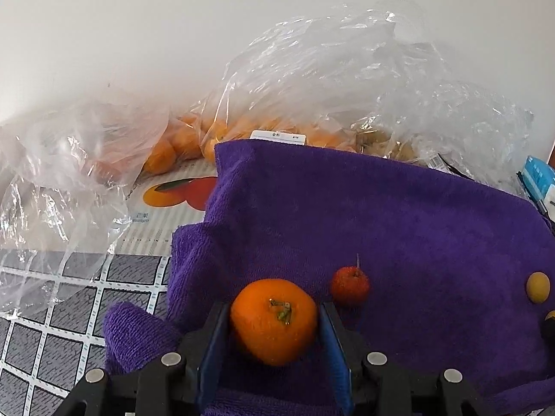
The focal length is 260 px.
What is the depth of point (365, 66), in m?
0.243
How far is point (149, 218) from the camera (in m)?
0.209
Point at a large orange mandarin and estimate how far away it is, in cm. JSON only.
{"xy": [274, 318], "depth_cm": 10.3}
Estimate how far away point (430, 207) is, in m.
0.218
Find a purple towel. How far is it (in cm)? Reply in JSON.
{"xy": [448, 248], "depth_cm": 18.5}
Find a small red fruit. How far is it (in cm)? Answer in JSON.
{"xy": [350, 285], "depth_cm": 14.1}
